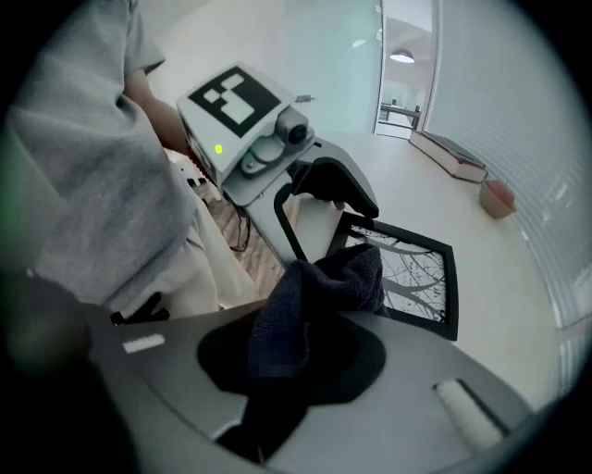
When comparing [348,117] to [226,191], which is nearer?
[226,191]

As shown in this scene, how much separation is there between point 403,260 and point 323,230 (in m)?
0.101

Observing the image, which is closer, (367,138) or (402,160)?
(402,160)

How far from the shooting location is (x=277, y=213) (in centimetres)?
12.3

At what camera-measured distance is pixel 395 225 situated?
0.557ft

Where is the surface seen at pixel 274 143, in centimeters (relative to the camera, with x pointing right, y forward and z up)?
(-1.9, 10.8, 7.8)

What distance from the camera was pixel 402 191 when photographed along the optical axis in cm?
21.8

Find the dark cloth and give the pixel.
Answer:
(325, 279)

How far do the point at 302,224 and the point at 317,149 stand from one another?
9.6cm

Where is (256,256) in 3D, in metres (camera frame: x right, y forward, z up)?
(-0.377, 1.276, -0.227)

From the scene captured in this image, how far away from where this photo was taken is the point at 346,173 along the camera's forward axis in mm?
139

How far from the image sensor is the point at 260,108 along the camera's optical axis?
0.085 metres

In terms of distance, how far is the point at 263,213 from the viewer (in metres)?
0.119

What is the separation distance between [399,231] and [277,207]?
0.480ft

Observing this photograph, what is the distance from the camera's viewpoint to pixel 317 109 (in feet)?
4.313

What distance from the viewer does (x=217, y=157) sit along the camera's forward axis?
0.256 ft

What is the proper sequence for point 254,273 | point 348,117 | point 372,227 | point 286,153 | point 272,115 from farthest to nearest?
point 348,117
point 254,273
point 372,227
point 286,153
point 272,115

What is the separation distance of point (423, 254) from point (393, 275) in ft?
0.178
